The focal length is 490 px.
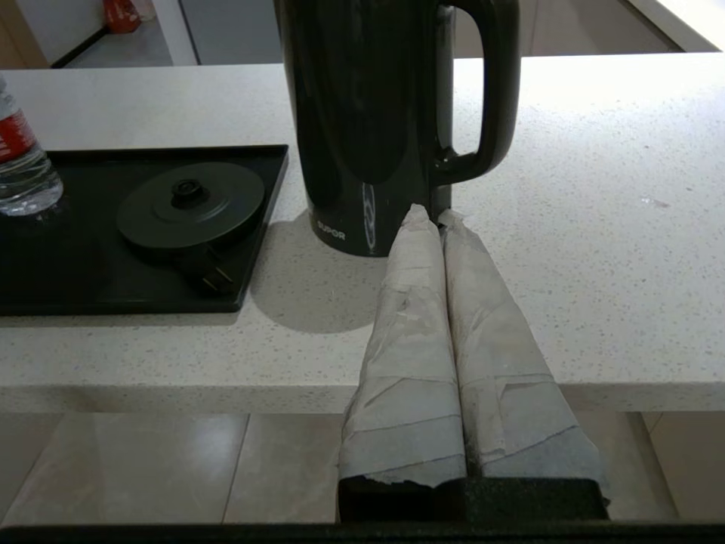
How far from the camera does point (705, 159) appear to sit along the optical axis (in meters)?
0.49

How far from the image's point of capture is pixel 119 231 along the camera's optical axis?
454 millimetres

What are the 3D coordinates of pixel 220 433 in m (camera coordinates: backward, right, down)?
(-1.265, -0.358, 0.413)

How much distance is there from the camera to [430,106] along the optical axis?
1.141 ft

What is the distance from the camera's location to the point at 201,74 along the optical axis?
72.6 centimetres

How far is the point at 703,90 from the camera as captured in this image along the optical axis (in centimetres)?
60.1

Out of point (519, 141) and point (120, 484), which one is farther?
point (120, 484)

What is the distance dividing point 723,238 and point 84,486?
138.3cm

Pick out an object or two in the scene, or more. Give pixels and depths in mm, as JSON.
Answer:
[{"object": "kettle", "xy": [368, 112], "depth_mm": 339}]

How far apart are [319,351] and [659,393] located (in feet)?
0.80

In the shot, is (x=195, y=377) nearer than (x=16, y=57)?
Yes

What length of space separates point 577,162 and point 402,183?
24.3 centimetres

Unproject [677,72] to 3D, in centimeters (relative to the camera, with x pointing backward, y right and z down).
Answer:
(-64.7, 44.1, -28.0)

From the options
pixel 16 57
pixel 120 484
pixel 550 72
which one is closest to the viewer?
pixel 550 72

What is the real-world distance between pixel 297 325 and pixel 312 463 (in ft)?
3.00

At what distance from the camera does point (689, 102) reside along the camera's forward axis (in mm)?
582

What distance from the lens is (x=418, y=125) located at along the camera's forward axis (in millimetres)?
352

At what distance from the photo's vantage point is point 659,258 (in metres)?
0.40
